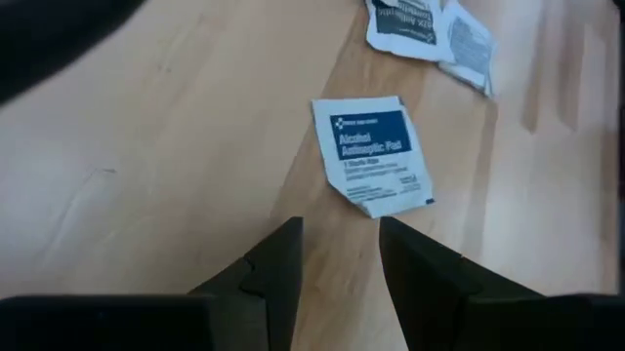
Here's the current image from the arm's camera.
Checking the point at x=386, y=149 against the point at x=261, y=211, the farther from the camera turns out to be the point at x=386, y=149.
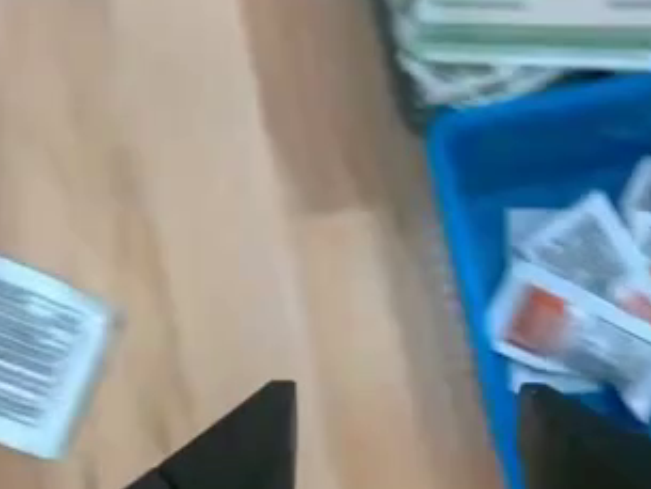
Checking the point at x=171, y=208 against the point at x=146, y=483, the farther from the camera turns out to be the point at x=171, y=208.
